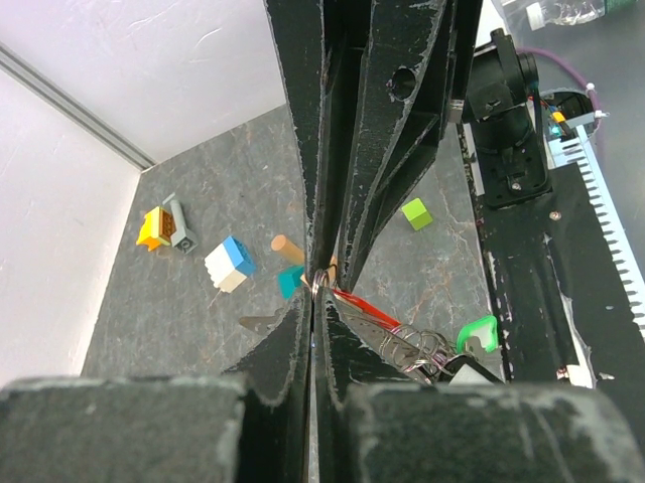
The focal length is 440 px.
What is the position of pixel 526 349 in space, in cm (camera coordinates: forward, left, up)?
(41.7, -19.5, -10.4)

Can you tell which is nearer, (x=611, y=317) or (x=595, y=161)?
(x=611, y=317)

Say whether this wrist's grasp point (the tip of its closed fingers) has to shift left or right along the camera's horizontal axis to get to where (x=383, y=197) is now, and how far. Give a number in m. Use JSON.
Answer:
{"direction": "right", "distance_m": 0.025}

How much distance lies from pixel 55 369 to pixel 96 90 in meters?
0.54

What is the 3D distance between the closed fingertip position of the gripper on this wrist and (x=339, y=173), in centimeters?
4.6

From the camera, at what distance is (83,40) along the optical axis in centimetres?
77.4

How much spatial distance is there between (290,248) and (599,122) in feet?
1.30

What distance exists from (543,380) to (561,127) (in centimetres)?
29.5

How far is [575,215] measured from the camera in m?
0.45

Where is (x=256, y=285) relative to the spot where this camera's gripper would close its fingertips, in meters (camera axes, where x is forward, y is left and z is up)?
(0.494, 0.095, -0.046)

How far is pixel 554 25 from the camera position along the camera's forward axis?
0.58 meters

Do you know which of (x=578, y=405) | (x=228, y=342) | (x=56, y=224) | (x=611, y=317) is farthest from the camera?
(x=56, y=224)

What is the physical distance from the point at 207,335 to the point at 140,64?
0.53 meters

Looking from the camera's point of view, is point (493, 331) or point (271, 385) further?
point (493, 331)

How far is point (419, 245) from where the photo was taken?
1.745ft

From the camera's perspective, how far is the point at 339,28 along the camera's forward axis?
0.465 ft

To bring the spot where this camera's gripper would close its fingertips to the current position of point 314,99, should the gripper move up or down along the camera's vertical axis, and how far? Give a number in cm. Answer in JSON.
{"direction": "up", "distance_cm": 6.6}

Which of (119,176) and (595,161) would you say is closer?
(595,161)

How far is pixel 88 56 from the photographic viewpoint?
31.50 inches

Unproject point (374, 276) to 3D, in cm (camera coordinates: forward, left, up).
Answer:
(54.4, -6.4, -4.3)

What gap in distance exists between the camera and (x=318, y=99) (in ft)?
0.47

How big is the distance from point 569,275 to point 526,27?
0.38m

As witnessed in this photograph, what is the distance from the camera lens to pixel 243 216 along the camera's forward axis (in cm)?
73.3

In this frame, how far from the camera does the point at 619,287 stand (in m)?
0.40

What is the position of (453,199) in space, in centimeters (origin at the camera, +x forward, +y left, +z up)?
(53.9, -16.1, 5.2)

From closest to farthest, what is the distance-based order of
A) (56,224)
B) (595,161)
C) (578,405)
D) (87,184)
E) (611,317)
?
(578,405), (611,317), (595,161), (56,224), (87,184)

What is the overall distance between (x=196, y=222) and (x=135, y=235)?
176 mm
